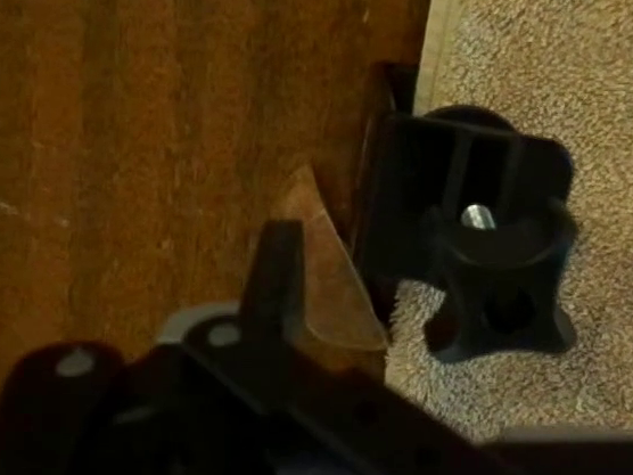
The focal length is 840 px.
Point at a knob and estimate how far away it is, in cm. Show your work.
Location: (502, 279)
Edges: (436, 280), (560, 280)
Apparent size = 560 − 436 = 124 px
Physical size ≈ 3.4 cm
Distance = focal length × physical size / apparent size = 840 × 3.4 / 124 = 23.0 cm
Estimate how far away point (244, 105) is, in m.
0.28
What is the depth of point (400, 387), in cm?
30.8
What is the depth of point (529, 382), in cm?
31.0
